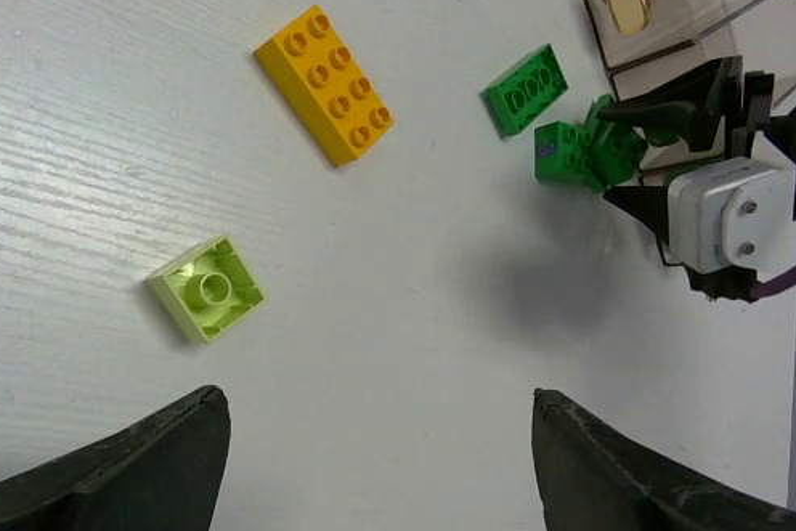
> Would a coin placed midway between the orange-yellow brick at (x=307, y=60) and the glossy studded green brick at (x=560, y=145) be on the right of the glossy studded green brick at (x=560, y=145) in the photo?
no
> If you stuck a marker halfway between the glossy studded green brick at (x=560, y=145) and the orange-yellow brick at (x=307, y=60), which side of the marker would the orange-yellow brick at (x=307, y=60) be on, right or left?
left
> If you crop this photo from the top edge downward, is the glossy studded green brick at (x=560, y=145) the last of the two to be cut away, compared with the green lego at (x=207, y=289)?
no
> Which way, right or left, is the correct direction to pan the camera to centre the green lego at (x=207, y=289)?
left
> When listing objects in order starting from the image's left edge, does the green lego at (x=207, y=289) come after or before the gripper?
before
